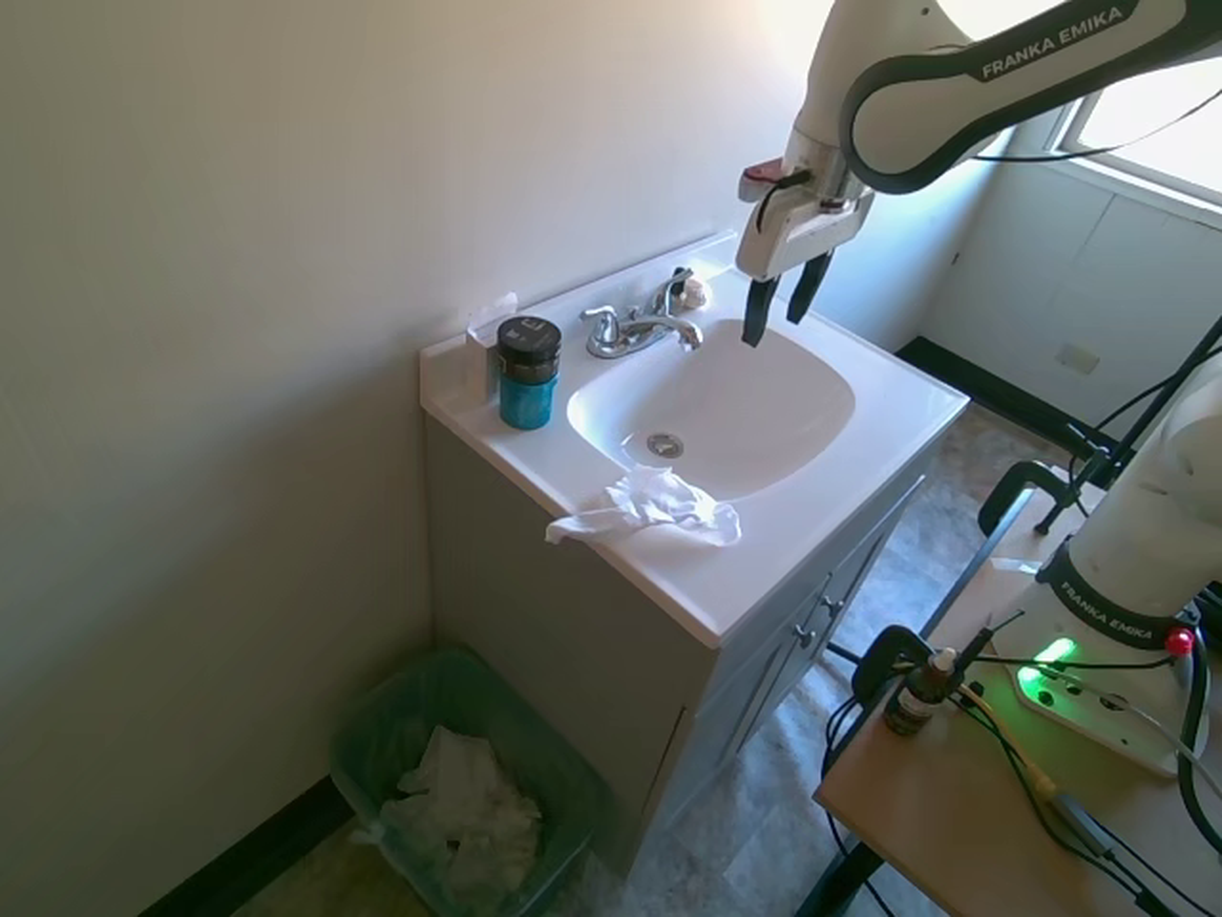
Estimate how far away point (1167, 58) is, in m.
0.48
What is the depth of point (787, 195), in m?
0.71
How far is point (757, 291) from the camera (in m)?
0.79
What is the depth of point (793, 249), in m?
0.75
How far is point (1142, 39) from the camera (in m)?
0.48
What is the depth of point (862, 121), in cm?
58.3
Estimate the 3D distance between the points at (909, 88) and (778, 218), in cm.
16.6
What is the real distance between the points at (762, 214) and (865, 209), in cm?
18.6
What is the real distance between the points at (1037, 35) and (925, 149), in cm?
9.4
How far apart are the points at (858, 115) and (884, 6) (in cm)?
11.5
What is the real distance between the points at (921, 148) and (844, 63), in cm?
13.8
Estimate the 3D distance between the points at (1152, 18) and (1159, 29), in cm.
0.9
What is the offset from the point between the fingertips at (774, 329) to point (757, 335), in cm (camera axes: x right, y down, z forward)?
-2.7, 1.3, -4.1
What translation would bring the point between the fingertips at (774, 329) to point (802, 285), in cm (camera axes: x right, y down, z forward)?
3.2, -4.9, -0.3
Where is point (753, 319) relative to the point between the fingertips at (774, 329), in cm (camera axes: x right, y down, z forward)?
-3.3, -0.2, -4.9
